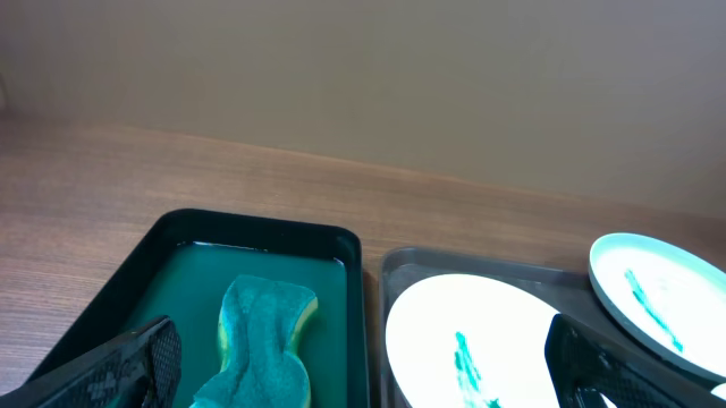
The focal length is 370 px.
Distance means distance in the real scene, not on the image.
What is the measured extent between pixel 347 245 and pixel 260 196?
168mm

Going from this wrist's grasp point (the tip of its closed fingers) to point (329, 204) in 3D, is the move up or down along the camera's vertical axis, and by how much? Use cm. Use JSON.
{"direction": "up", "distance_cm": 3.4}

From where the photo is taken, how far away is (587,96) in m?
0.57

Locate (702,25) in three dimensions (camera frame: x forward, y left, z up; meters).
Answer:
(0.518, -0.481, 0.254)

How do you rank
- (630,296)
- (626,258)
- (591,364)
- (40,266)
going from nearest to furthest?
1. (591,364)
2. (40,266)
3. (630,296)
4. (626,258)

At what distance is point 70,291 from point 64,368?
0.29 m

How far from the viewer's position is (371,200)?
51.6 centimetres

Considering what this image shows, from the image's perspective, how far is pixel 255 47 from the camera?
529 mm

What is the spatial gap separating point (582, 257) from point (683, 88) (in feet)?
1.09

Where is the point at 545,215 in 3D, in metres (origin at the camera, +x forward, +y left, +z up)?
(0.568, -0.281, -0.017)

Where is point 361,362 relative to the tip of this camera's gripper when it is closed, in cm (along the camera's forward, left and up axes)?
(15.6, 0.1, -7.4)

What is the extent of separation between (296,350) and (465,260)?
21.8 cm

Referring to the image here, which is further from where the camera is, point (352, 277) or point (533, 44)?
point (533, 44)

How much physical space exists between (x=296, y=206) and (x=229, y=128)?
0.720 ft

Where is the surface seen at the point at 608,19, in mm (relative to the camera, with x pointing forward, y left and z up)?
(513, -345, 261)

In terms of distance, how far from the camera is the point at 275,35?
1.711 ft

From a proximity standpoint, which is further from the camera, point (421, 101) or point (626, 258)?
point (421, 101)

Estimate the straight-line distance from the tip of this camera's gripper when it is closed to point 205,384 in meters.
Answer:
0.17

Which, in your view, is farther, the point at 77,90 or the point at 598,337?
the point at 77,90

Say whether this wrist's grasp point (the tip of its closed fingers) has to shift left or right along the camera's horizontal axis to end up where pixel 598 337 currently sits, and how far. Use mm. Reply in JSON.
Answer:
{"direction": "right", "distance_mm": 51}

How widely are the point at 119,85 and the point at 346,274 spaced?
18.74 inches

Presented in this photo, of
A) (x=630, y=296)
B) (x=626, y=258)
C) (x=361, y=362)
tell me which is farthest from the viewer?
(x=626, y=258)

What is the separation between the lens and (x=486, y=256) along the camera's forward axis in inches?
17.48

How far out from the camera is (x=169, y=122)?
58.7cm

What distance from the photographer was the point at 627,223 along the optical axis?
598mm

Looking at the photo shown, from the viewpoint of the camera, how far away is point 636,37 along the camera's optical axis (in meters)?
0.53

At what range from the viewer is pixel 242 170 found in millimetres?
527
